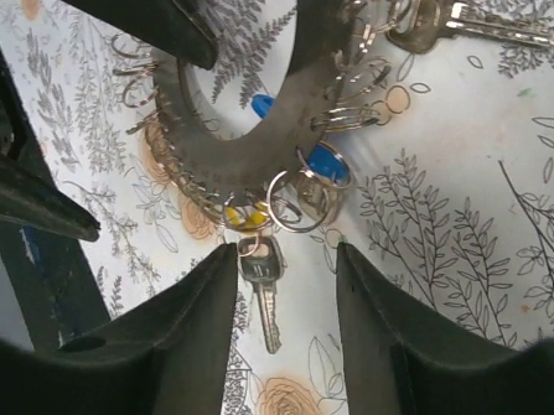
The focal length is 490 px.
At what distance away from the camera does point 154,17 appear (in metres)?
0.16

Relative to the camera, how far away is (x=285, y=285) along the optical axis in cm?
21.2

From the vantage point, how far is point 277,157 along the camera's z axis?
0.17 meters

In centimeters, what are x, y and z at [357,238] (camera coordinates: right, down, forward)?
(3.1, 1.2, 18.5)

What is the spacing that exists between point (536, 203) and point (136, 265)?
0.708 ft

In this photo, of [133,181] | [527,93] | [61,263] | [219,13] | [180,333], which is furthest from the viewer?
[61,263]

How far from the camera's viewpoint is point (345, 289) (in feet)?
0.41

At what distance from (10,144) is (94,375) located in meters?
0.38

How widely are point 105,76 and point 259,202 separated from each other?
0.510 feet

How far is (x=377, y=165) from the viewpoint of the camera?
0.17 meters

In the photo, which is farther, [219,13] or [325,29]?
[219,13]

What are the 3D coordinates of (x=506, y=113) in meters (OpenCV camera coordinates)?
(0.070, -0.029, 0.144)

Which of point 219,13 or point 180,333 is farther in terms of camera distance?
point 219,13

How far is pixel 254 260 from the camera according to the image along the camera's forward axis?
220 millimetres

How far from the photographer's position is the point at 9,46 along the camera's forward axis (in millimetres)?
364

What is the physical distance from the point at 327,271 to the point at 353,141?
53 mm

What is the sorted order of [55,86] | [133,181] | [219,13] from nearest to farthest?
[219,13]
[133,181]
[55,86]

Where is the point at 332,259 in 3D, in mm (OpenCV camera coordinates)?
(22, 21, 194)

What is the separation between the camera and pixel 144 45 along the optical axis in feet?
0.82

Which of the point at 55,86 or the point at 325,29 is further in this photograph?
the point at 55,86

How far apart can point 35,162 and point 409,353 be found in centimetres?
36.0

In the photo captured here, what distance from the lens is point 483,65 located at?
5.78 inches
